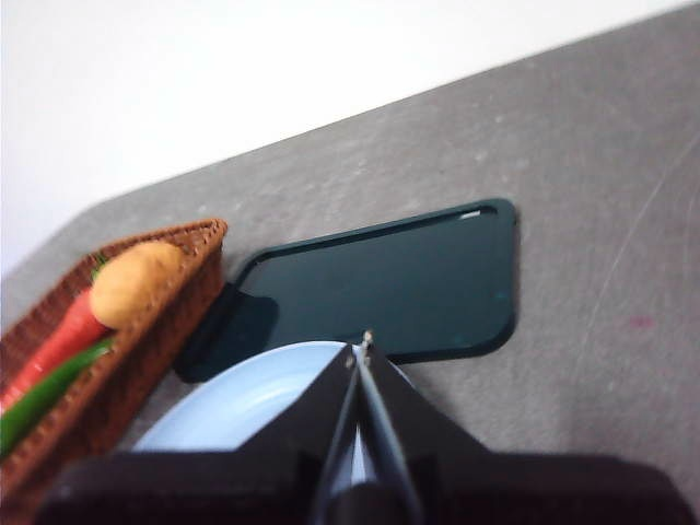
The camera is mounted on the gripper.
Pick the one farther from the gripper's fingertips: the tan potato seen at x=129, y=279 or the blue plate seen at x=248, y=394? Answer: tan potato
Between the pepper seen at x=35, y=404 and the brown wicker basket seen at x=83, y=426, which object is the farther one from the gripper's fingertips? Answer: pepper
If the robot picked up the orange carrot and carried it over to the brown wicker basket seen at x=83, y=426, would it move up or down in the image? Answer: down
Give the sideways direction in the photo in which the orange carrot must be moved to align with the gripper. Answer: right
